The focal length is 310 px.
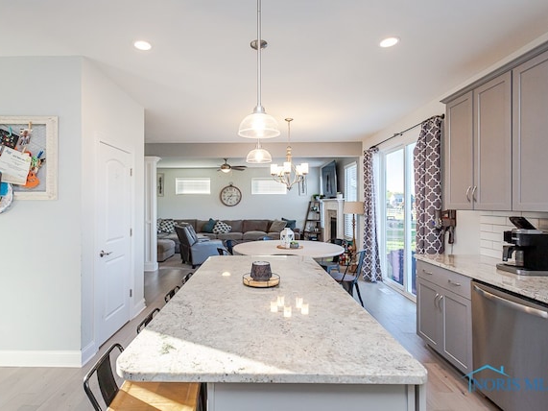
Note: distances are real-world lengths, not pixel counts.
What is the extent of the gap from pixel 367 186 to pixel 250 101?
9.09 feet

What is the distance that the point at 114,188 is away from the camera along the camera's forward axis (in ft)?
10.00

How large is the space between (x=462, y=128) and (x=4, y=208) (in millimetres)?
3826

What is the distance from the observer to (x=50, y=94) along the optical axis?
245 cm

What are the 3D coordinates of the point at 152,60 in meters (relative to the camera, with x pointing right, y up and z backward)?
(-1.01, 1.20, -2.51)

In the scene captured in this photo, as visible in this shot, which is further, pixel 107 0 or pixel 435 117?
pixel 435 117

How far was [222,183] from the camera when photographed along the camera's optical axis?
9.39m

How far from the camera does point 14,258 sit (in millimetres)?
2415

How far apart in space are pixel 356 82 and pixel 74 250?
295 centimetres

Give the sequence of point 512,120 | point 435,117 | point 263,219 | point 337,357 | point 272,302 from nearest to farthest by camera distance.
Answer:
point 337,357
point 272,302
point 512,120
point 435,117
point 263,219

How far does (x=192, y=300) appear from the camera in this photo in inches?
58.5

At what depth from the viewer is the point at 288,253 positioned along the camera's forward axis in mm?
3706

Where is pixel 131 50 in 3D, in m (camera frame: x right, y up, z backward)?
(-1.11, 1.20, -2.33)

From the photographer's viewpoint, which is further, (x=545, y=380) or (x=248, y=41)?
(x=248, y=41)

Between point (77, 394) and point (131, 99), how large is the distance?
2.82 metres

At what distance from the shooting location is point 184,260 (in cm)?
680

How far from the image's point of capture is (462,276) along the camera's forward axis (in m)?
2.29

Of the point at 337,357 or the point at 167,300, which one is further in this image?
the point at 167,300

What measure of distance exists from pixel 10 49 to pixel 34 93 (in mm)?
339

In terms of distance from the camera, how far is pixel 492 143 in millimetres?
2325

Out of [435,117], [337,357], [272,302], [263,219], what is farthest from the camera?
[263,219]

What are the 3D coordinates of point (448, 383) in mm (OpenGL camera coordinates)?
(1290, -1319, -2323)

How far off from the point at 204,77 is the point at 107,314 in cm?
244
